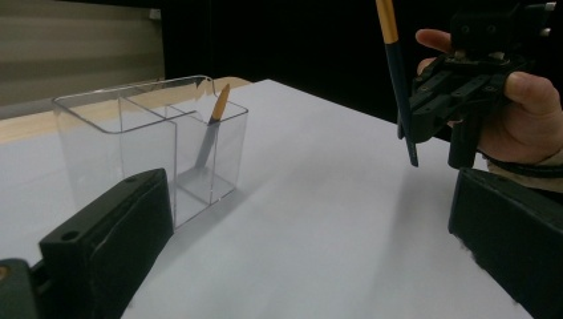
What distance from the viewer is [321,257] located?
240mm

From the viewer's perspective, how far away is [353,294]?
21.5 cm

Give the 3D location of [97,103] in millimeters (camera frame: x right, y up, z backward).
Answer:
(-123, 38, -191)

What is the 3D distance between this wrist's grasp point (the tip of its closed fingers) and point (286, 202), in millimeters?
183

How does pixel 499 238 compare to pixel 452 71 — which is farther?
pixel 452 71

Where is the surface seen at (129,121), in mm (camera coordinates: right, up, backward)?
(-109, 27, -205)

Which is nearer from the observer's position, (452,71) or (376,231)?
(452,71)

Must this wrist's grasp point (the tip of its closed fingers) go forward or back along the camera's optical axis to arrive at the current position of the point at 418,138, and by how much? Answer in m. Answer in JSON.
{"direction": "forward", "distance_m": 0.085}

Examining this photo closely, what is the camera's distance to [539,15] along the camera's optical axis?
0.708 feet

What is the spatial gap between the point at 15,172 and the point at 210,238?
18.8 cm

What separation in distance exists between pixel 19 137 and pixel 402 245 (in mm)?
435

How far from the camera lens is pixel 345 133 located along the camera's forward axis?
0.479 metres

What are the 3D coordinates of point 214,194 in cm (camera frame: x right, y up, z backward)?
(-6.2, -3.2, -26.3)

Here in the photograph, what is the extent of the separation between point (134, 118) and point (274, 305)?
16.1 cm

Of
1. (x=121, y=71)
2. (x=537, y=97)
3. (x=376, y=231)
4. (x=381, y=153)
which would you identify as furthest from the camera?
(x=121, y=71)

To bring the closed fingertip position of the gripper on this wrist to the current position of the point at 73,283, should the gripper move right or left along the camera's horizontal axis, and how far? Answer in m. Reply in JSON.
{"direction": "left", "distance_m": 0.051}

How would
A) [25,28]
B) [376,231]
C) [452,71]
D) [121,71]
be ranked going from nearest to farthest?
[452,71] → [376,231] → [25,28] → [121,71]

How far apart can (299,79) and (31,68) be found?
1.121 meters

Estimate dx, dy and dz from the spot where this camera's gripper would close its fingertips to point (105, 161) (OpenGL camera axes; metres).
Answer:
(-0.111, 0.006, -0.052)

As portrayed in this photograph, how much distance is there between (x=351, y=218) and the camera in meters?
0.291

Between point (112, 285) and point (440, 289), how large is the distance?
25.2 cm

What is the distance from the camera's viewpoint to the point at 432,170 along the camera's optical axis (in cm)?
42.0

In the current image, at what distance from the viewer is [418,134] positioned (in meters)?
0.197

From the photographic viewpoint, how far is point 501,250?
66 mm

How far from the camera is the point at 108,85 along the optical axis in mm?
1507

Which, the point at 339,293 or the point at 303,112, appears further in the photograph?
the point at 303,112

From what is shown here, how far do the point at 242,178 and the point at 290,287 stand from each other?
0.450ft
